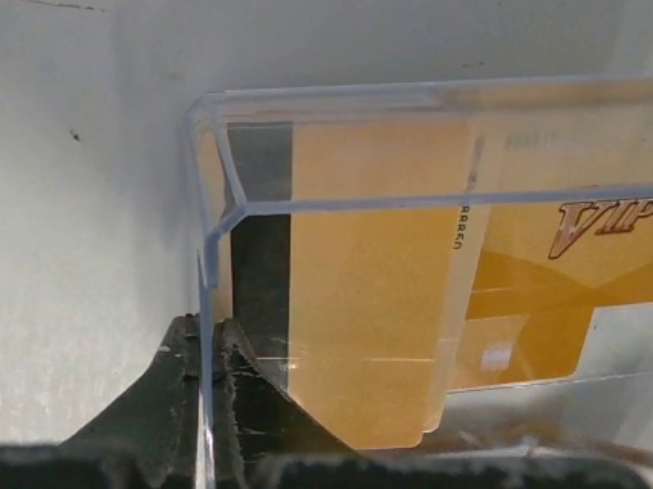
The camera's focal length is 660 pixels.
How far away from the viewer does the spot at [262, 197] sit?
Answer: Around 5.2 in.
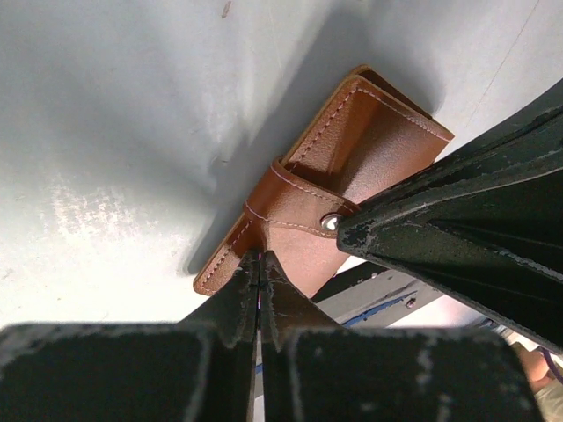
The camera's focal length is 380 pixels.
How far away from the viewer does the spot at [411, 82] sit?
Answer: Around 5.8 in.
